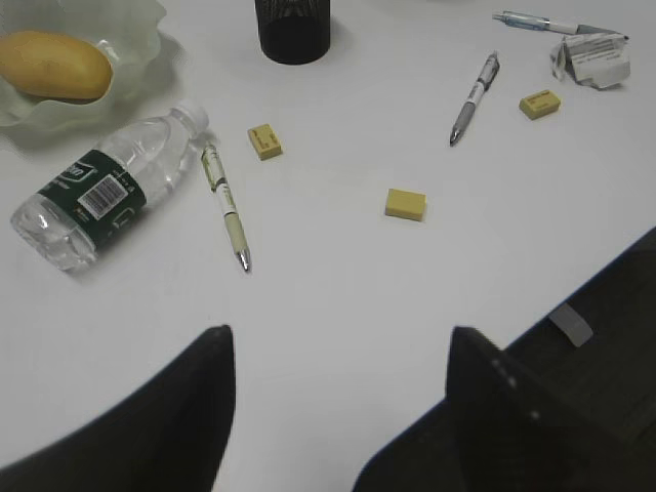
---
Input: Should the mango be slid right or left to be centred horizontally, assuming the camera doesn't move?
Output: Right
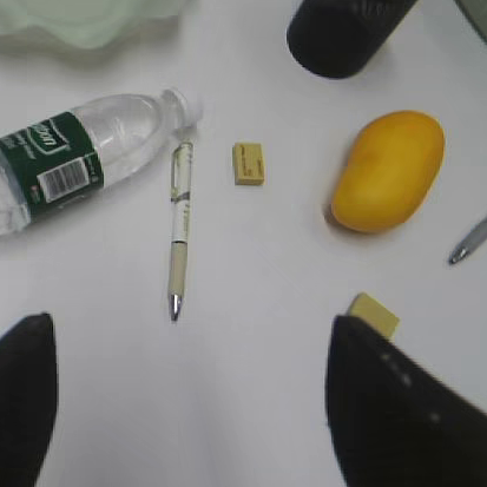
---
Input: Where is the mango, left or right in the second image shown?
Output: Right
